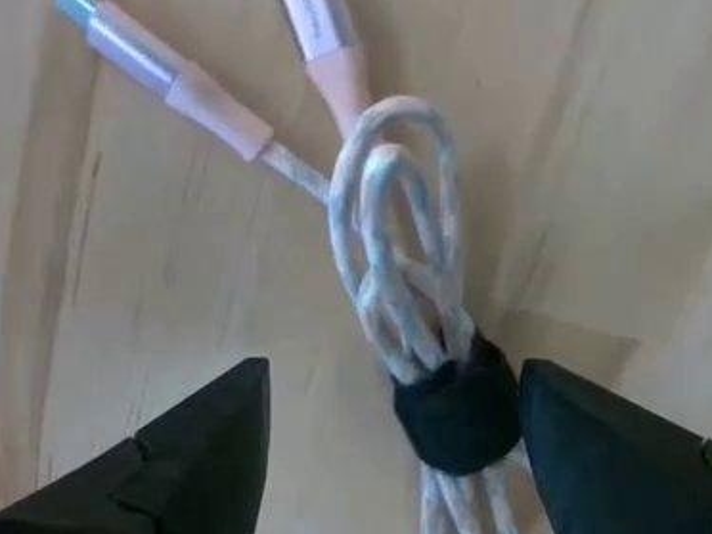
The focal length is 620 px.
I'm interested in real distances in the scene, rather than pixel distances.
- the spot at column 134, row 142 distance from the spot at column 466, row 305: 6.9 centimetres.
- the spot at column 134, row 142 depth estimate: 10.7 centimetres.
- the spot at column 138, row 370 distance to camera: 11.8 centimetres.
- depth reading for the spot at column 590, row 437: 7.9 centimetres.
- the spot at column 466, row 305 observed depth: 12.5 centimetres.
- the spot at column 546, row 263 distance from viewpoint: 12.5 centimetres.
- the spot at column 150, row 347 depth estimate: 11.7 centimetres.
- d(the spot at column 590, row 437, the spot at column 138, row 370): 8.1 centimetres.
